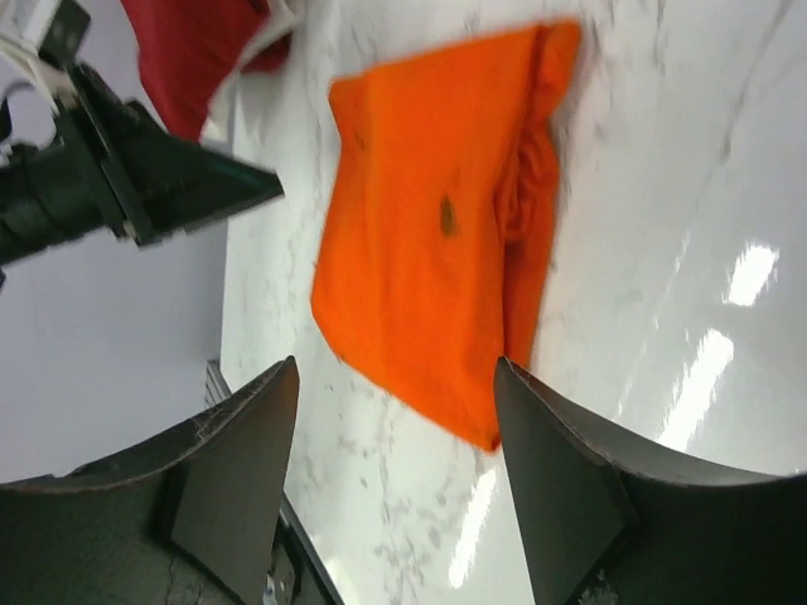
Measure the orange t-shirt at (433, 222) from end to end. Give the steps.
Real size ≈ 19.7 cm
Edges: (408, 403), (458, 43)
Apparent size = √((458 − 408)² + (403 − 43)²) = 363 px
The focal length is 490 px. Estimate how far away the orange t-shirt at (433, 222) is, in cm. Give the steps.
Depth = focal length × real size ÷ apparent size = 490 × 19.7 ÷ 363 = 26.6 cm
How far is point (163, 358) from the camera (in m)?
0.778
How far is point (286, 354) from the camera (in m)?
0.528
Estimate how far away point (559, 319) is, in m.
0.235
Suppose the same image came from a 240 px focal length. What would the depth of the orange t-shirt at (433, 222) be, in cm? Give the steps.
Depth = focal length × real size ÷ apparent size = 240 × 19.7 ÷ 363 = 13.0 cm
